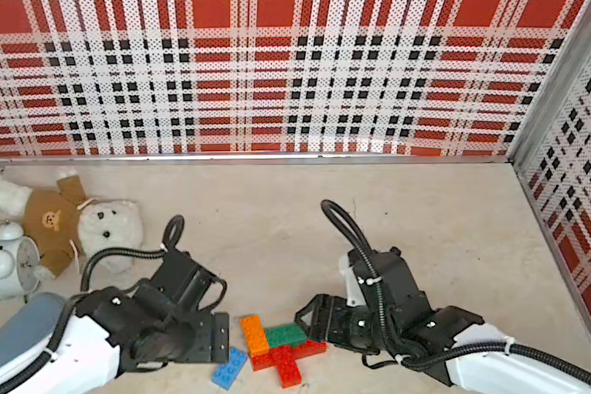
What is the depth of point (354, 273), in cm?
70.3
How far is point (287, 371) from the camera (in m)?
0.89
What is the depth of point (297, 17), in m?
1.03
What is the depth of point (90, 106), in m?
1.18
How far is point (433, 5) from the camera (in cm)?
100.5
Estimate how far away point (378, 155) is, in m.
1.30
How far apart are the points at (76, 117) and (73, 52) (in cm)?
17.3
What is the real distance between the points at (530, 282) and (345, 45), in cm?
55.9
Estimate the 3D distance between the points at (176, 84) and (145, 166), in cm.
22.4
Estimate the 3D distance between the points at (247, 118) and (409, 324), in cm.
67.0
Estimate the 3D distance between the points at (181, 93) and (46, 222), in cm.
37.6
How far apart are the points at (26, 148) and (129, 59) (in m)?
0.35
